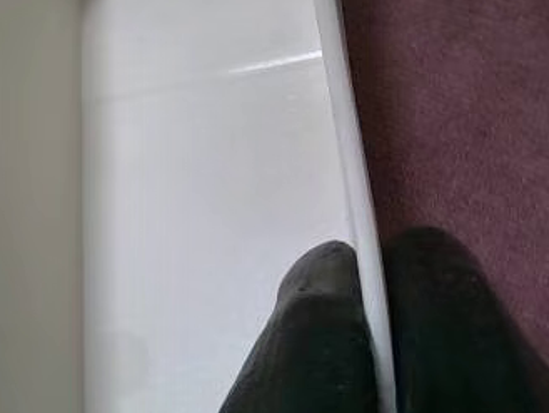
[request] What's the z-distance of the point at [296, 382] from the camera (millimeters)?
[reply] Approximately 63 millimeters
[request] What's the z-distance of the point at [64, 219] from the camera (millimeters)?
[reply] Approximately 158 millimeters
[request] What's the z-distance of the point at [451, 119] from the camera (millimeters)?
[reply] Approximately 151 millimeters
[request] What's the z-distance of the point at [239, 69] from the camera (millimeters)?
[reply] Approximately 166 millimeters
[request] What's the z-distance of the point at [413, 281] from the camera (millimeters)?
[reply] Approximately 72 millimeters
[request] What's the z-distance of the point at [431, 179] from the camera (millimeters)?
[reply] Approximately 146 millimeters
